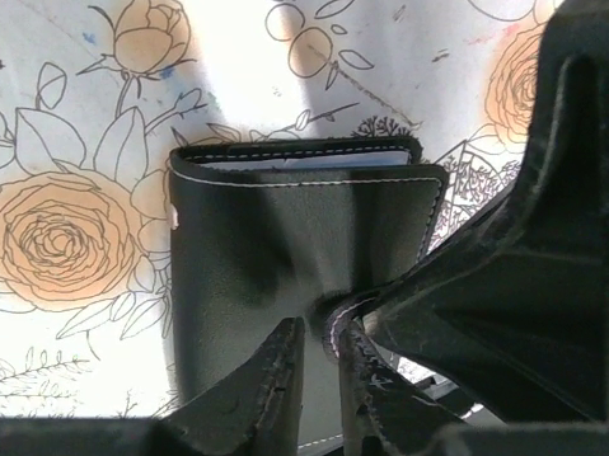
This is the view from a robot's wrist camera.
[INFO] point column 32, row 258 depth value: 14.4 cm
[INFO] point column 4, row 403 depth value: 16.0 cm
[INFO] point column 74, row 214 depth value: 14.2 cm
[INFO] point column 5, row 182 depth value: 13.3 cm
[INFO] point column 256, row 14 depth value: 13.5 cm
[INFO] point column 40, row 155 depth value: 13.3 cm
[INFO] camera range to point column 553, row 118: 6.9 cm
[INFO] line length point column 32, row 258 to point column 4, row 403: 5.0 cm
